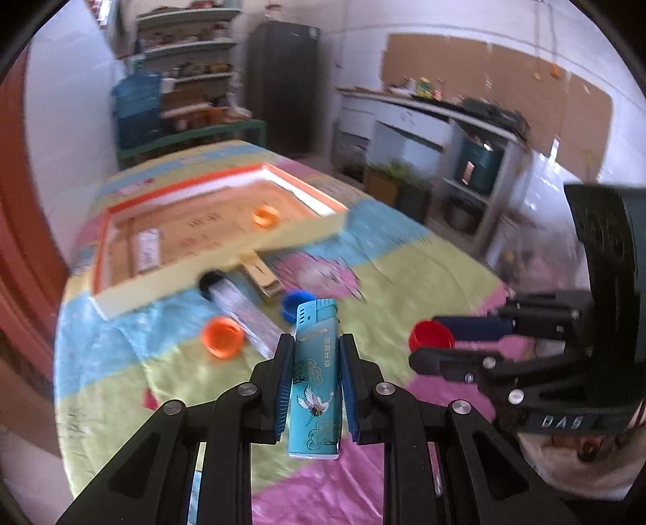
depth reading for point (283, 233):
10.2 inches
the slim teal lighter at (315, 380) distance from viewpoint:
4.3 inches
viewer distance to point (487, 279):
10.7 inches
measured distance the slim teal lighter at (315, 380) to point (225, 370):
3.6 inches
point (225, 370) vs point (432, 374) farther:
Point (225, 370)
